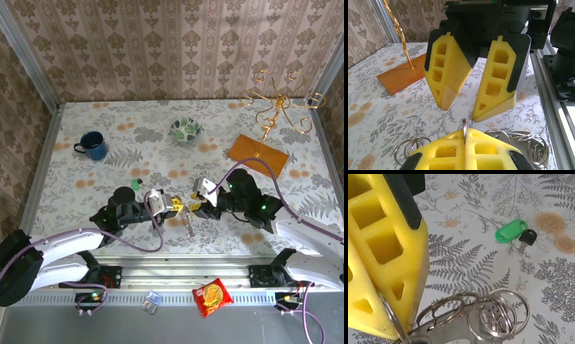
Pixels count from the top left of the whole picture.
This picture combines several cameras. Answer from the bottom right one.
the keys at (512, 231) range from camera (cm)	35
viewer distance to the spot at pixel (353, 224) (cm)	9
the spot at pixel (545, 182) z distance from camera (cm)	43
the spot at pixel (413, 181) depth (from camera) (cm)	15
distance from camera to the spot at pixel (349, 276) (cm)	9
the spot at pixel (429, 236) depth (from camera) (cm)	35
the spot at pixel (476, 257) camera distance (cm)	33
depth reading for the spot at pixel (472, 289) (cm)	30
